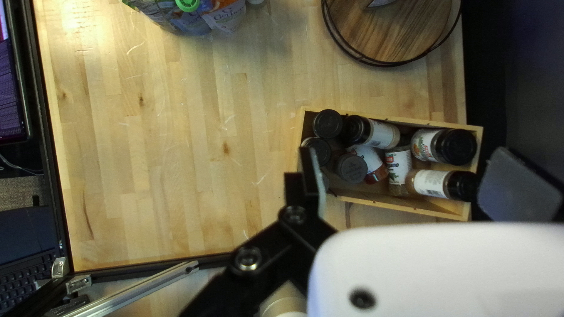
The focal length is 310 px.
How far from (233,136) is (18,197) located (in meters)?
1.03

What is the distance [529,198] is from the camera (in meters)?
0.13

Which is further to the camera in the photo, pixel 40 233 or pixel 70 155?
pixel 40 233

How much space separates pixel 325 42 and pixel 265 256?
531 mm

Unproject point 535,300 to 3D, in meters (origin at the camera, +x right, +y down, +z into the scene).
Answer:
(0.054, 0.031, 0.064)

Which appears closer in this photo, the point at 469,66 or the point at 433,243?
the point at 433,243

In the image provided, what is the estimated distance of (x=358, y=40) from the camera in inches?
21.60

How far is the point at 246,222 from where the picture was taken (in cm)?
58.6

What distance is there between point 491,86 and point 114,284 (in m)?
0.91

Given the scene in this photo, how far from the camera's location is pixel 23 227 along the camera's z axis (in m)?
0.76

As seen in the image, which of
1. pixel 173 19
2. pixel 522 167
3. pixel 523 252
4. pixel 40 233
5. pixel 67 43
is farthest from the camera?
pixel 40 233

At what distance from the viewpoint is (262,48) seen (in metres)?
0.56

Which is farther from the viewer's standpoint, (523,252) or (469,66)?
(469,66)

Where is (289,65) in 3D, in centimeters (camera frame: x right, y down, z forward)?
(2.5, -16.3, 56.8)

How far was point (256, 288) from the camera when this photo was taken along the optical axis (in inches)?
3.92

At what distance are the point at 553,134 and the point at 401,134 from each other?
31.5 centimetres

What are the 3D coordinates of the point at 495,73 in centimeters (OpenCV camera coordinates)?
(50.4, -18.4, 70.6)

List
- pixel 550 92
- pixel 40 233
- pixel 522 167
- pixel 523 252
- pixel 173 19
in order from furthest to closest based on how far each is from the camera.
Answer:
pixel 40 233 → pixel 550 92 → pixel 173 19 → pixel 522 167 → pixel 523 252

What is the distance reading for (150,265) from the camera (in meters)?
0.57

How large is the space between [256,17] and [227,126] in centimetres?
20.5

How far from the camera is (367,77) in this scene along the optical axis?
57.6cm

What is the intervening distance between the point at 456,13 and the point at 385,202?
365 mm

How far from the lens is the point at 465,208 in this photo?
469 mm
